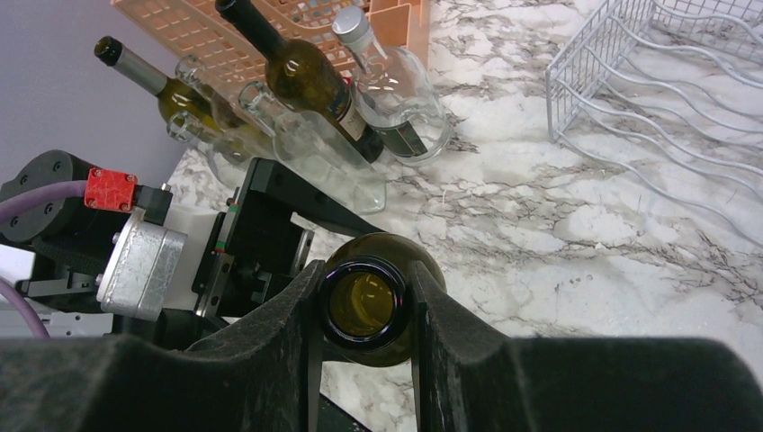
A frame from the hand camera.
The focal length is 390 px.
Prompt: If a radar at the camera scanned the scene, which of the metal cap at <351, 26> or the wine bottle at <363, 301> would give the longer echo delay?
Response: the metal cap

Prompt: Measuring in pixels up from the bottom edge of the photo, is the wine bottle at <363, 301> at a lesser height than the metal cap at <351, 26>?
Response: yes

